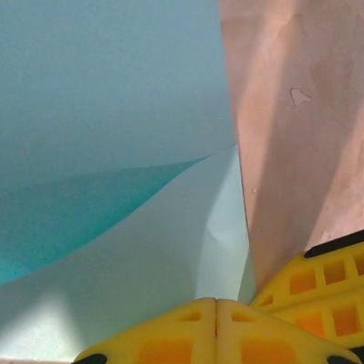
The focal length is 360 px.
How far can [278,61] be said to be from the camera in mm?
126

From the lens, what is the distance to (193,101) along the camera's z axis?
0.100 meters

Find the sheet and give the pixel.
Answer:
(75, 103)

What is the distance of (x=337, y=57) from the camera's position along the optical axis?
15.7 centimetres

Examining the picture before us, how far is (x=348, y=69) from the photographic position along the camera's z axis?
0.167 meters

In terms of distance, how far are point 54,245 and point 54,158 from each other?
0.018m

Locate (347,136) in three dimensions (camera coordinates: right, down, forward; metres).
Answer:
(0.084, -0.023, 0.174)

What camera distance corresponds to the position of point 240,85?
113 mm

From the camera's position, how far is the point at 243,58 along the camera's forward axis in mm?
113

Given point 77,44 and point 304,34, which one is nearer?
point 77,44

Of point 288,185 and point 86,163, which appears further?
point 288,185

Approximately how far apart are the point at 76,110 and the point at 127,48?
0.78 inches

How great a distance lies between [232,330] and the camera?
2.88 inches

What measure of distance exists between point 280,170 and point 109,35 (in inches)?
3.19

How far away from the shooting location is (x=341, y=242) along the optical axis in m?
0.125

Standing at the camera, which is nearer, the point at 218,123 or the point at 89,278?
the point at 89,278

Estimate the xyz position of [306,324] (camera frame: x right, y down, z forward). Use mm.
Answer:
(39, 45, 108)
